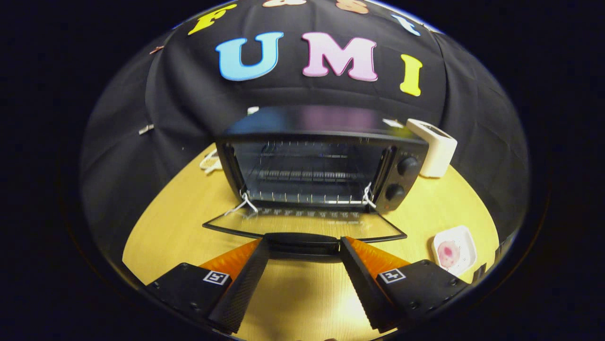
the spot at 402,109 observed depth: 27 inches
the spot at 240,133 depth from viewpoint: 8 inches
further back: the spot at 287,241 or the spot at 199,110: The spot at 199,110
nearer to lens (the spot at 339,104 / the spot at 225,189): The spot at 225,189
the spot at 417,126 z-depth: 17 inches
